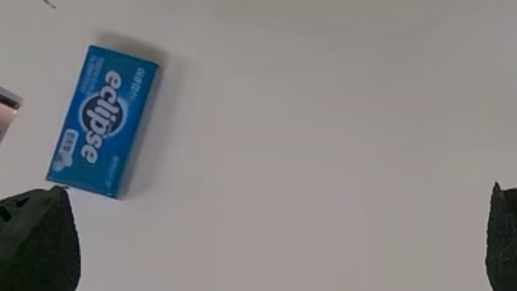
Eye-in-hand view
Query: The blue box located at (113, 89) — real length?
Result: ~0.076 meters.
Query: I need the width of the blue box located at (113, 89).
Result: ~0.036 meters.
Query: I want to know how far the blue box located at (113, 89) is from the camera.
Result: ~0.322 meters.
